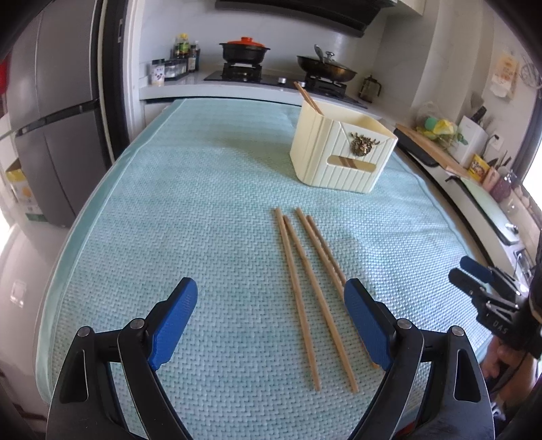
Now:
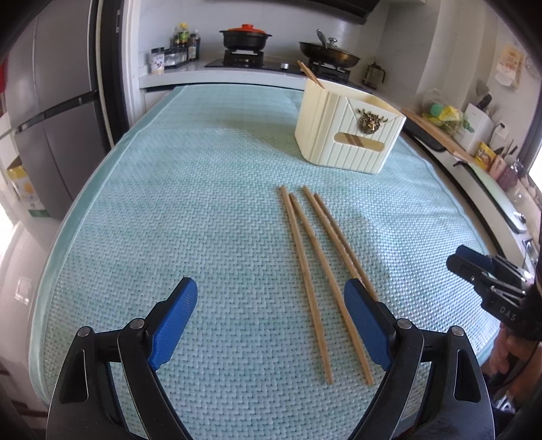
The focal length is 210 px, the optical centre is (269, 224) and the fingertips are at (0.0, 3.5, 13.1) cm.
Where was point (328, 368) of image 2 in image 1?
[316, 376]
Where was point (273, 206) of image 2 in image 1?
[268, 228]
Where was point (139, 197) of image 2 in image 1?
[141, 215]
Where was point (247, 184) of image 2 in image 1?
[243, 206]
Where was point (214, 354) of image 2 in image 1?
[215, 363]
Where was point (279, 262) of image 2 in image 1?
[273, 282]
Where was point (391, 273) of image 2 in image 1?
[377, 290]
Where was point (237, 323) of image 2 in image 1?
[235, 336]
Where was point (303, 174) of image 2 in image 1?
[297, 195]
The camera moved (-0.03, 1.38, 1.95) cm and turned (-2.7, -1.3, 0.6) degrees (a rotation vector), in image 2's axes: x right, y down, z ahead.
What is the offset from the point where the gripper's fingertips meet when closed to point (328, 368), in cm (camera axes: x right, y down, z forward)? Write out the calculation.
In image 1: (316, 376)
Lens distortion: too large to triangulate
Depth ≈ 13.2 cm
Right of the camera ≈ 4.7 cm
Down from the camera ≈ 11.4 cm
From the fingertips = (right, down, depth) − fingertips = (4.7, 11.4, 13.2) − (0.0, 3.5, 13.1) = (4.7, 7.9, 0.1) cm
Is that point where the fingertips would close? no
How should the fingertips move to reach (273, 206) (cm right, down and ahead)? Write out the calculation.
In image 1: (268, 228)
Lens distortion: small
With the camera's turn undone = (268, 228) rotated by (2.7, 1.3, -0.6) degrees = (273, 218)
Parallax in y = 218 − 206 = 12 px
Pixels from centre = 218 − 224 = -6 px
Depth = (focal length × move down − pixels from centre × move ahead) ÷ parallax = (210 × 1.38 − (-6) × 1.95) ÷ 12 = (289.8 − (-11.7)) ÷ 12 = 301.5 ÷ 12 = 25.1 cm
Right of the camera = (x − centre x) × depth ÷ focal length = (273 − 269) × 25.1 ÷ 210 = 0.5 cm
Down from the camera = (y − centre y) × depth ÷ focal length = (206 − 224) × 25.1 ÷ 210 = -2.2 cm
From the fingertips = (right, down, depth) − fingertips = (0.5, -2.2, 25.1) − (0.0, 3.5, 13.1) = (0.5, -5.7, 12.0) cm
Is that point where the fingertips would close? no
